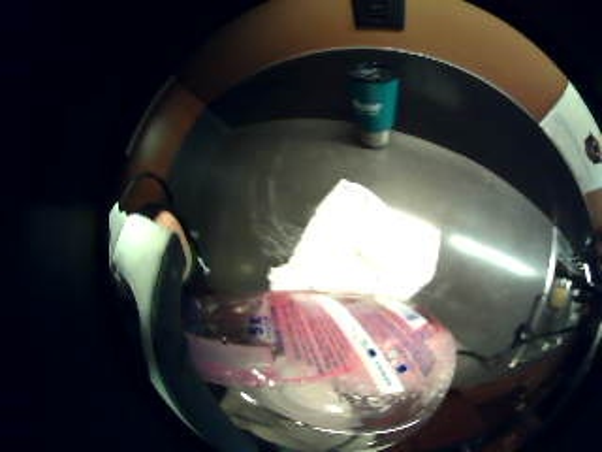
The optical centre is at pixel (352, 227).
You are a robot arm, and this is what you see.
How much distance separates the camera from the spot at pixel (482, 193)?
About 28.5 centimetres.
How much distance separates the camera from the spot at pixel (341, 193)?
About 29.8 centimetres.
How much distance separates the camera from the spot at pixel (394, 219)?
About 29.3 centimetres.
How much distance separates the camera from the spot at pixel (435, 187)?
About 30.3 centimetres.
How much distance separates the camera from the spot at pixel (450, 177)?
About 30.3 centimetres.
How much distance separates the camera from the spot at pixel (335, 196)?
About 30.0 centimetres.
